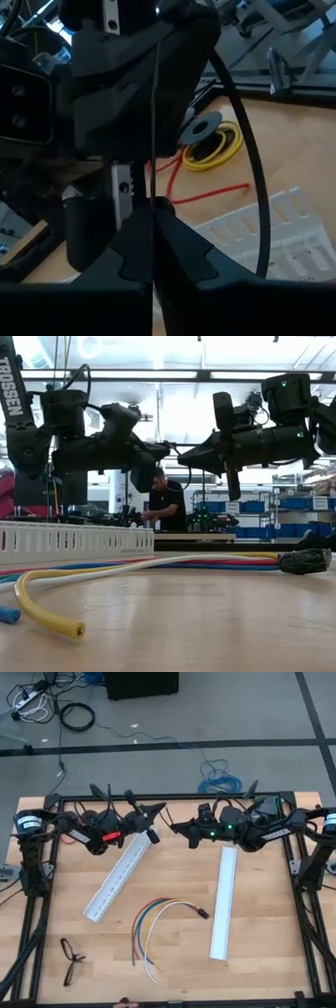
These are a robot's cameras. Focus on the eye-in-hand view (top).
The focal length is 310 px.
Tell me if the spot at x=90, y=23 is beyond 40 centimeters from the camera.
no
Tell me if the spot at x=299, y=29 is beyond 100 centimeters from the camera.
yes
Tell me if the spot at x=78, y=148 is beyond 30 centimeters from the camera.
no
